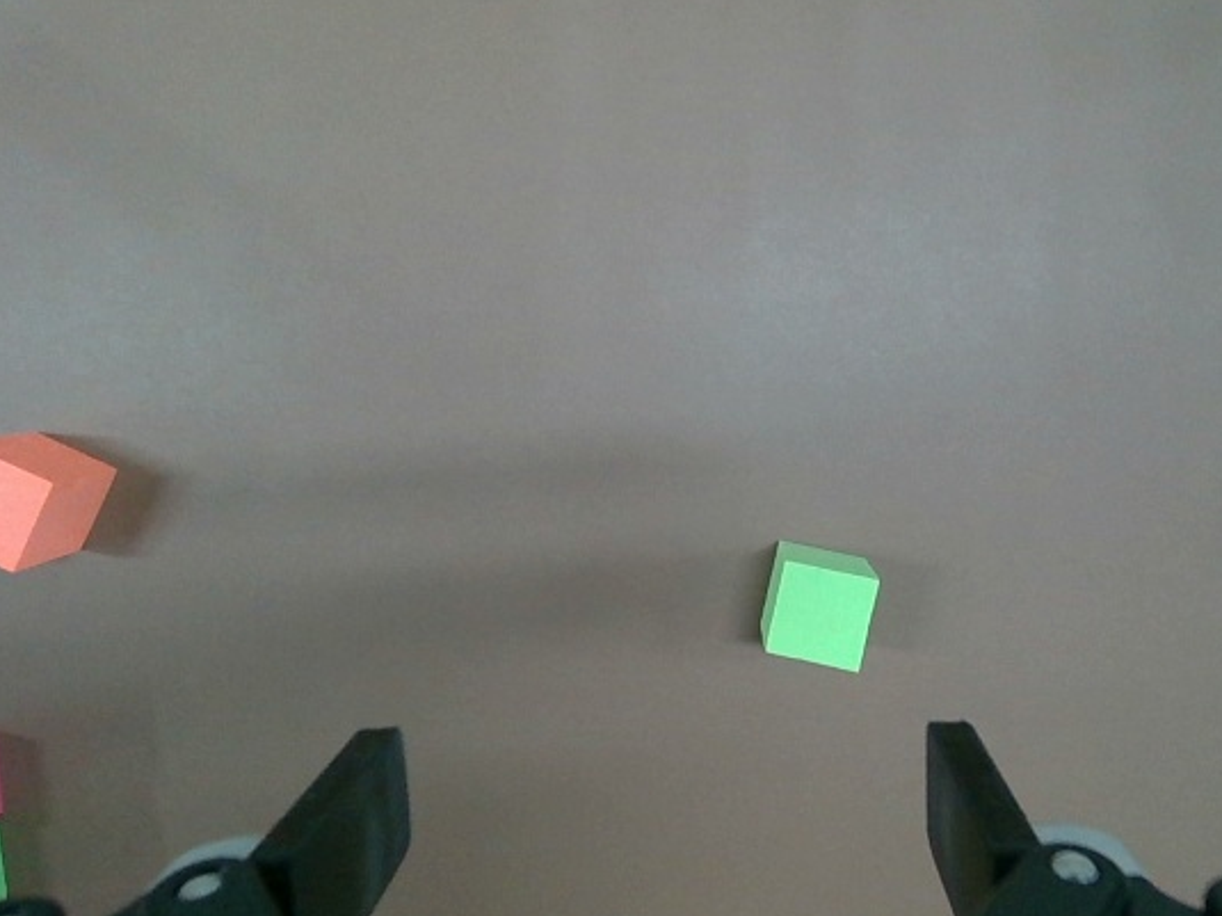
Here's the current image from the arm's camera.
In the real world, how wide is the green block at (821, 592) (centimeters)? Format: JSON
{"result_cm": 6.5}

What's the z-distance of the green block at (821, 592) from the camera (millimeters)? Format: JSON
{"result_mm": 542}

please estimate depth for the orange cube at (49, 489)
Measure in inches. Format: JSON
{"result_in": 20.9}

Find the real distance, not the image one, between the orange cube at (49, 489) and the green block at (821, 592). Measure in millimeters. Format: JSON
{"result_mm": 473}

